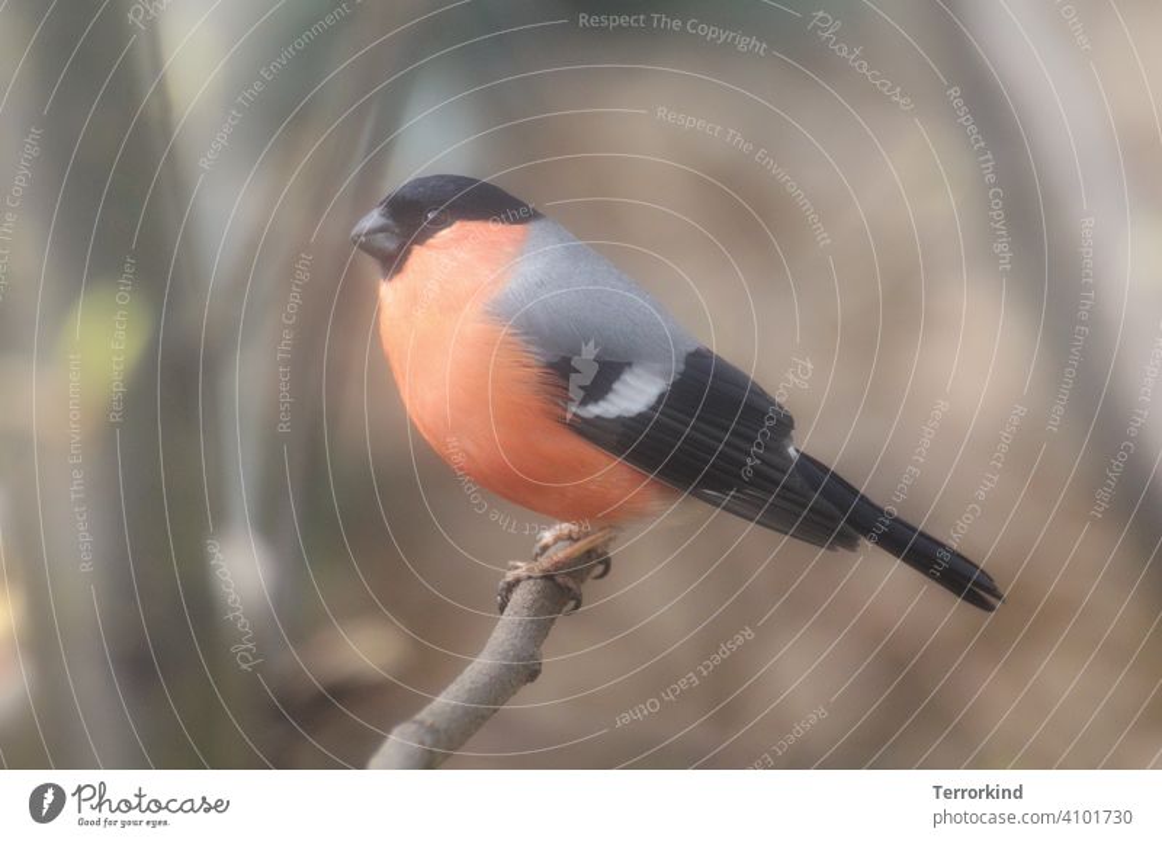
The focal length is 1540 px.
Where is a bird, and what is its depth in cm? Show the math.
Location: (591, 392)
Edge pixels: (352, 240), (988, 610)
Apparent size = √((988 − 352)² + (610 − 240)²) = 736 px
Actual size ≈ 15.5 cm
Distance from the camera = focal length × actual size ÷ apparent size = 1540 × 15.5 ÷ 736 = 32.4 cm
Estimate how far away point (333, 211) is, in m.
0.323
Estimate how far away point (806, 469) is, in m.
0.329
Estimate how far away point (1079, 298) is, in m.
0.336
